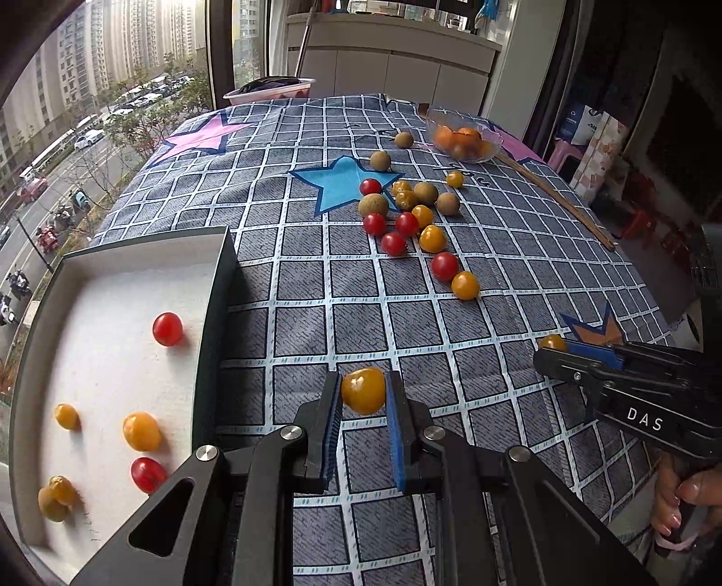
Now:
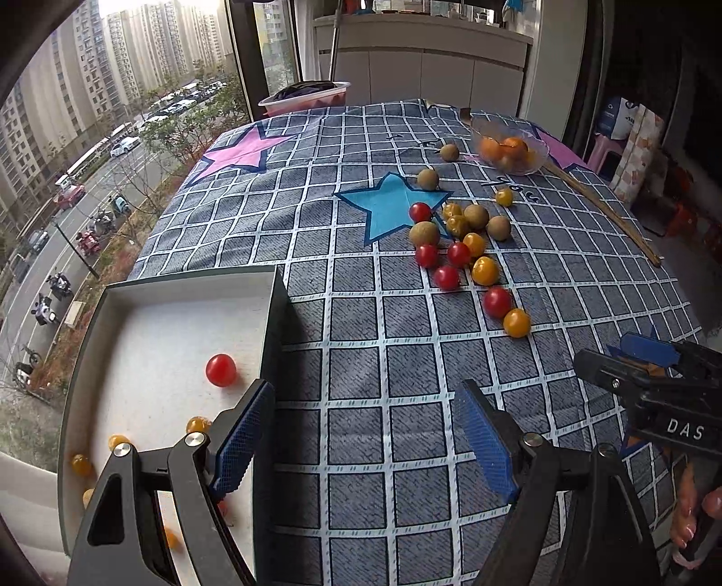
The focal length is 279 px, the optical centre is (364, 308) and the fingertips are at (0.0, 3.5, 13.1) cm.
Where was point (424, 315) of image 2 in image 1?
[371, 277]
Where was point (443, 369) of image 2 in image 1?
[391, 328]
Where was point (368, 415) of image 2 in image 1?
[314, 371]
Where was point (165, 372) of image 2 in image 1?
[114, 337]
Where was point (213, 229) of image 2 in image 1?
[170, 204]
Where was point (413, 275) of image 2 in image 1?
[361, 242]
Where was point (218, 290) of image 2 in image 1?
[170, 256]
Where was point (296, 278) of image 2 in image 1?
[246, 245]
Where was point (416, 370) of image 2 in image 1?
[363, 328]
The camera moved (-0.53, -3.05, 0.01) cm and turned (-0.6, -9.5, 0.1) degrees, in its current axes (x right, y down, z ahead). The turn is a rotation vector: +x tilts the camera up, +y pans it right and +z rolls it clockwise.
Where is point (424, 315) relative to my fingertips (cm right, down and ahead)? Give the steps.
In image 1: (371, 277)
Lens distortion: small
Corrected for the turn = (371, 277) rotated by (0.6, 9.5, -0.1) degrees = (418, 273)
Shift in y = 273 − 315 = -42 px
Pixels from centre = 273 − 308 = -35 px
Depth = (focal length × move down − pixels from centre × move ahead) ÷ shift = (279 × (-3.05) − (-35) × 0.01) ÷ (-42) = (-850.95 − (-0.35)) ÷ (-42) = -850.6 ÷ (-42) = 20.3 cm
Right of the camera = (x − centre x) × depth ÷ focal length = (424 − 364) × 20.3 ÷ 279 = 4.4 cm
Down from the camera = (y − centre y) × depth ÷ focal length = (315 − 308) × 20.3 ÷ 279 = 0.5 cm
From the fingertips = (right, down, depth) − fingertips = (4.4, 0.5, 20.3) − (0.0, 3.5, 13.1) = (4.4, -3.0, 7.2) cm
If I closed now, would that point be between the fingertips? no
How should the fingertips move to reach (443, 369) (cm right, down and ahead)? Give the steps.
In image 1: (391, 328)
Lens distortion: too large to triangulate
Depth ≈ 18.1 cm
Right of the camera ≈ 5.4 cm
Down from the camera ≈ 4.2 cm
From the fingertips = (right, down, depth) − fingertips = (5.4, 4.2, 18.1) − (0.0, 3.5, 13.1) = (5.4, 0.7, 5.0) cm
If I closed now, would that point be between the fingertips? no
